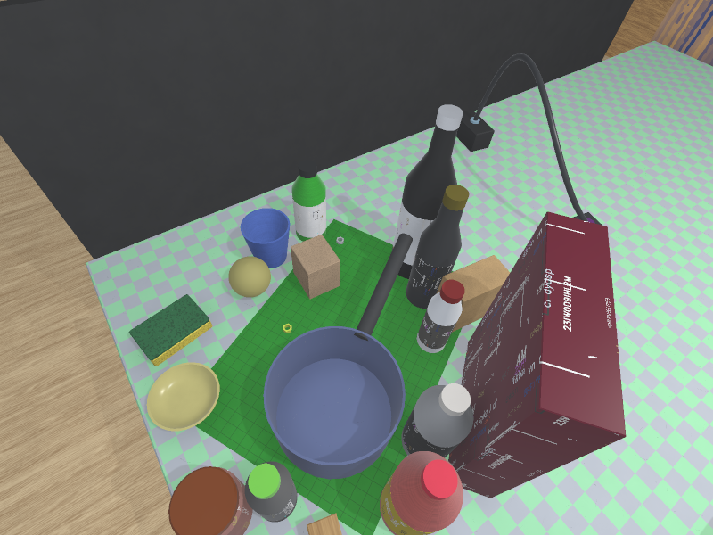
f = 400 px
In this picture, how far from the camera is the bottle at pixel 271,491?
about 15.2 in
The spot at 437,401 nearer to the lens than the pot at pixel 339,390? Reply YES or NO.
YES
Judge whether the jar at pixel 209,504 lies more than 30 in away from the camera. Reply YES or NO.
NO
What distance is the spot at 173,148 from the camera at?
about 31.1 in
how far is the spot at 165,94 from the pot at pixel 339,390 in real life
about 23.4 in
